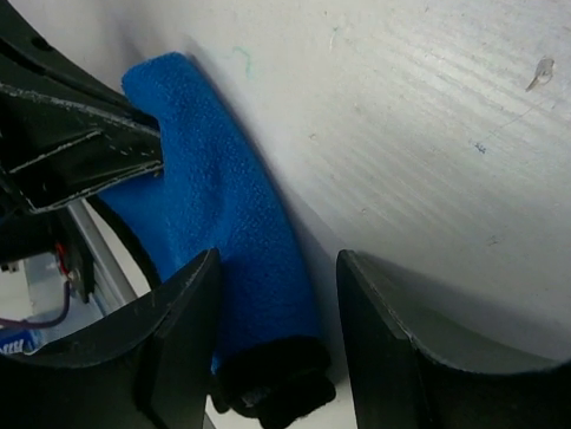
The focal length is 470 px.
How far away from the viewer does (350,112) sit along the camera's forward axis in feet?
0.444

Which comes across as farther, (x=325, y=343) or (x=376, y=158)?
(x=325, y=343)

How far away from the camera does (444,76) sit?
10.9cm

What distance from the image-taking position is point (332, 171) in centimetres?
14.9

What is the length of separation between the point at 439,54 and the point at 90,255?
390mm

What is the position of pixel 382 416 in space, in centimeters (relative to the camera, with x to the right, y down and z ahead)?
(1.9, 3.9, 9.0)

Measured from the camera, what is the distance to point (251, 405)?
0.484 feet

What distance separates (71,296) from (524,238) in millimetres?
514

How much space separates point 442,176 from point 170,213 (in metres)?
0.106

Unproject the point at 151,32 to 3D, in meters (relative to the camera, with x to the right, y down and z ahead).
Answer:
(-0.066, -0.089, 0.224)

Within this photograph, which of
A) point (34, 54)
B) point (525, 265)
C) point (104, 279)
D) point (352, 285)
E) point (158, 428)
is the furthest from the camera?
point (104, 279)

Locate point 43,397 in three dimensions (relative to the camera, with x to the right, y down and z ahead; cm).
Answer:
(-2.5, 1.9, 4.8)

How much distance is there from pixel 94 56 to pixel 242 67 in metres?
0.173

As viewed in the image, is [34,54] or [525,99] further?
[34,54]

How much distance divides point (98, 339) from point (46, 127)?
15.5 centimetres

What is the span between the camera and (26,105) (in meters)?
0.194

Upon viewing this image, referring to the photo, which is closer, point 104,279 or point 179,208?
point 179,208

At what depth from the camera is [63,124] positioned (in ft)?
0.650

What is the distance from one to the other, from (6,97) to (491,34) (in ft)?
0.619

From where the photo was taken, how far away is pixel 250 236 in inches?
6.39

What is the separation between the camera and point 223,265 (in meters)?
0.162

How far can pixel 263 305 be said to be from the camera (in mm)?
155

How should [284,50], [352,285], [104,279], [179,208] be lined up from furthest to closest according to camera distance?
1. [104,279]
2. [179,208]
3. [284,50]
4. [352,285]
